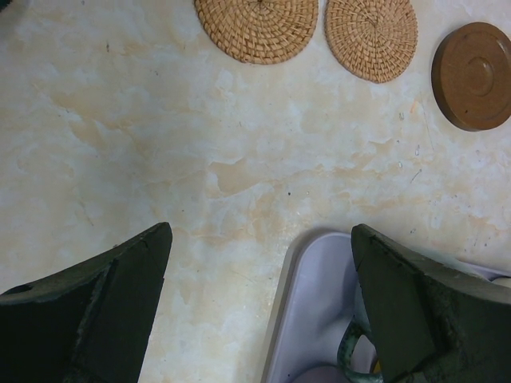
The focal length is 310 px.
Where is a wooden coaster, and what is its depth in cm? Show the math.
Position in the image: (471, 72)
Opposite edges: (471, 23), (471, 130)
Size in the image = 130 - 23 = 107 px
Physical size ≈ 10.7 cm
Distance = focal length × physical size / size in the image = 310 × 10.7 / 107 = 31.0 cm
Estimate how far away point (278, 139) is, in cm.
26.8
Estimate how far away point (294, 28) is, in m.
0.264
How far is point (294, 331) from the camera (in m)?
0.272
